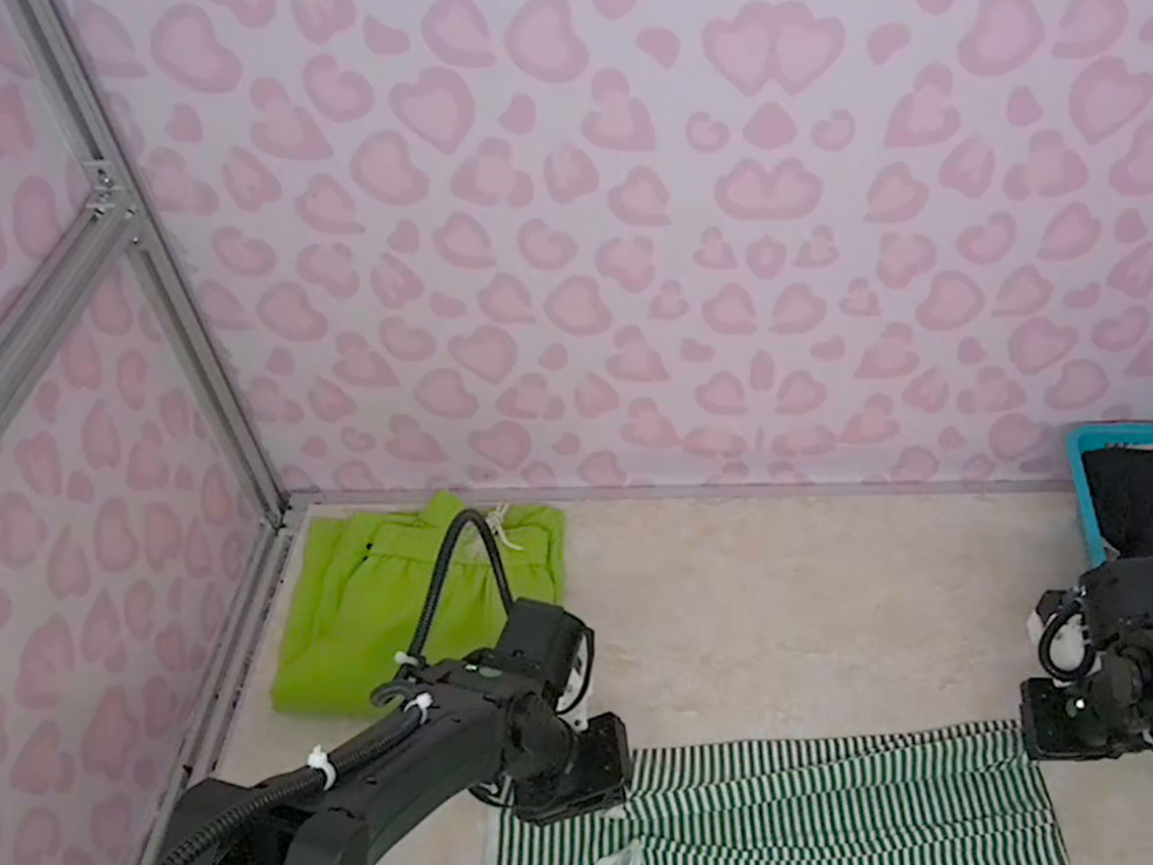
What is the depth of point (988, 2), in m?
0.86
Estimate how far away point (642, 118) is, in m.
0.94
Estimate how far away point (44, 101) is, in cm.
86.8
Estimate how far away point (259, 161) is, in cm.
95.5
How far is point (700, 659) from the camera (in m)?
1.08
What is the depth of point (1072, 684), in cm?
84.5
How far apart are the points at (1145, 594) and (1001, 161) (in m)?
0.45
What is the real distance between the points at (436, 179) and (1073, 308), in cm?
65.5
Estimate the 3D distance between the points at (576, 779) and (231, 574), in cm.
61.4
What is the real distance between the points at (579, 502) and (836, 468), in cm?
31.1
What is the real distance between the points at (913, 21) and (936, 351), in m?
0.34
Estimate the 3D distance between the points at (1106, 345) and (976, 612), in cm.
32.1
